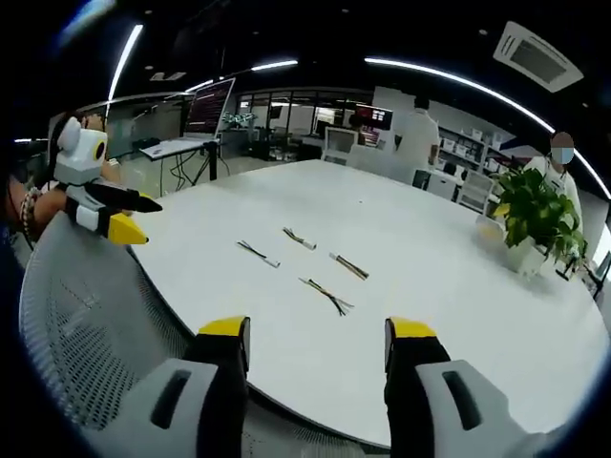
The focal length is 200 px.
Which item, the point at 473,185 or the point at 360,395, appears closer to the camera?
the point at 360,395

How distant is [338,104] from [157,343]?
19.171 feet

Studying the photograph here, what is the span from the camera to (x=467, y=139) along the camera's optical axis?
3.63m

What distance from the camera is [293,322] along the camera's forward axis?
0.23 meters

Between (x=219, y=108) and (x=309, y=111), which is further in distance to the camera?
(x=309, y=111)

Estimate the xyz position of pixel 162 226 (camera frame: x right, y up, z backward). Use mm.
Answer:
(-344, 13, -370)

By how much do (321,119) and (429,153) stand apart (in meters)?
3.66

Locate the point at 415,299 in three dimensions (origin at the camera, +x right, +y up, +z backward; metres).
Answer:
(0.170, -0.111, -0.290)

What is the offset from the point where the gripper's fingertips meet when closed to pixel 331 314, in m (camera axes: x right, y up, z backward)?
(0.014, -0.055, -0.126)

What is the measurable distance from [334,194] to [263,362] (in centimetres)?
58.8

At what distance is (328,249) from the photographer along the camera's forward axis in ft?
1.27

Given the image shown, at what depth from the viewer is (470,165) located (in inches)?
149.60

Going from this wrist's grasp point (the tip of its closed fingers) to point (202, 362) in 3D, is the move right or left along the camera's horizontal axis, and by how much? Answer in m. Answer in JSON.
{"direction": "left", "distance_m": 0.055}

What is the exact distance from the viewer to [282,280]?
0.980 feet

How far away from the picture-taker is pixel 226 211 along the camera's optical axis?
1.545 feet

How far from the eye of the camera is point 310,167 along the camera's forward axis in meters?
1.06

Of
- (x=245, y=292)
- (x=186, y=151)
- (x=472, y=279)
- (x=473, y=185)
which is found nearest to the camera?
(x=245, y=292)

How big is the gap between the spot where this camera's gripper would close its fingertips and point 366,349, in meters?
0.13

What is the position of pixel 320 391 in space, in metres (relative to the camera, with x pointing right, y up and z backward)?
(0.007, -0.162, -0.158)

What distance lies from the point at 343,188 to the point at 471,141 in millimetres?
5288

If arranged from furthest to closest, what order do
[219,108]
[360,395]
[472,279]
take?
[219,108], [472,279], [360,395]

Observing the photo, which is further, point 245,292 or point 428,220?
point 428,220

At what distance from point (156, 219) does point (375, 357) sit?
0.53m

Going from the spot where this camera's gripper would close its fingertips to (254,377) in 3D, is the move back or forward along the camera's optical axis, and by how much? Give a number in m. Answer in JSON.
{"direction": "forward", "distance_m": 0.034}

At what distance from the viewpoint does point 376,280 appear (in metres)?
0.33

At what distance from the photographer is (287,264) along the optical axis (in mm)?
332

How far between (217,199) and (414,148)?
2437 millimetres
